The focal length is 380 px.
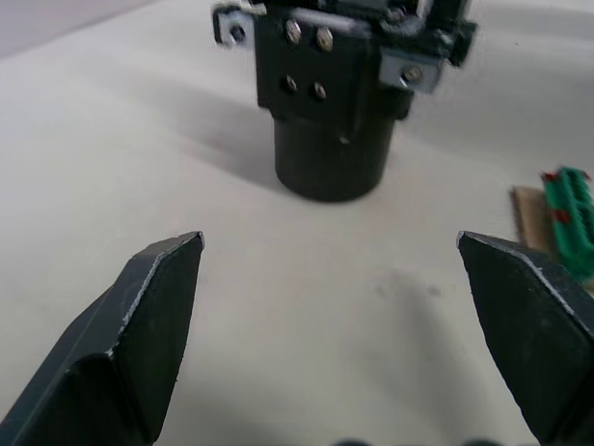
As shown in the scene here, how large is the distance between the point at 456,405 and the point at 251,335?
0.183ft

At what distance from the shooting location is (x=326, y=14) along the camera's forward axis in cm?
10.0

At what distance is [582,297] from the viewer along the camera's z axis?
0.064 meters

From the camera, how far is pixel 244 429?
0.087m

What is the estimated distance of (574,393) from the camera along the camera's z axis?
6.0 cm

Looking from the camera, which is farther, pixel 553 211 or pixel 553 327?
pixel 553 211

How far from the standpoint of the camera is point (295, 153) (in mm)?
137

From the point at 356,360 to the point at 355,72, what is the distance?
0.256 feet

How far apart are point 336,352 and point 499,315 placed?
0.044 meters

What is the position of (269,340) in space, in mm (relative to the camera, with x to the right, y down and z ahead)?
(-8, 33, 106)

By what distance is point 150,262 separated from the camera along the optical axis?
0.074m

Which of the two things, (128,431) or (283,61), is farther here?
(283,61)

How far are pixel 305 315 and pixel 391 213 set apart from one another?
5.6 centimetres

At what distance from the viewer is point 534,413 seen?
0.068 meters

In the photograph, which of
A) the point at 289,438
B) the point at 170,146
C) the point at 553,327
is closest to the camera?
the point at 553,327

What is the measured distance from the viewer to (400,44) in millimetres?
100

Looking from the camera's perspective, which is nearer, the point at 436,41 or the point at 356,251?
the point at 436,41

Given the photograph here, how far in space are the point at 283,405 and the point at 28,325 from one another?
0.078 meters

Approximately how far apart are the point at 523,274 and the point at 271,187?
10.2cm

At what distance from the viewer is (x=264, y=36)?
106mm

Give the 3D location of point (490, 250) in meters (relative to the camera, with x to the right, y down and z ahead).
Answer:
(0.044, 0.006, 0.086)

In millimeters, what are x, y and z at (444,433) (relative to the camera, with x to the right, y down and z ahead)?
(35, 50, 88)

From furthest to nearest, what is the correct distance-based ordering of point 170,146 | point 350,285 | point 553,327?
point 170,146 → point 350,285 → point 553,327
